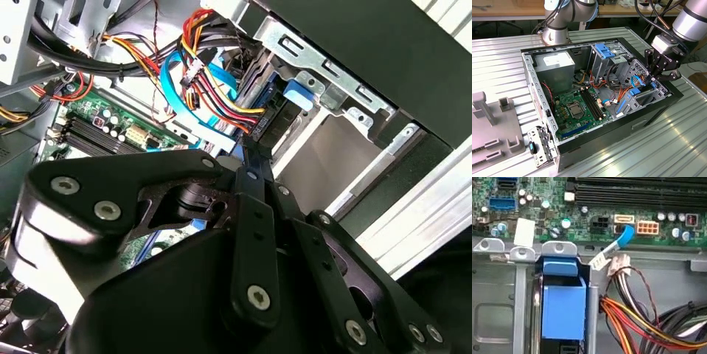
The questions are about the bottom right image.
Going straight from point [696, 257] to the disk at [563, 325] covers 20.1 cm.
The 3D distance between point [506, 254] and point [506, 207] comes to 14.0 cm.
Of point [506, 254] and point [506, 207], the one with the larger depth is point [506, 207].
The estimated depth of point [635, 282] from the camera is 33.4 cm.
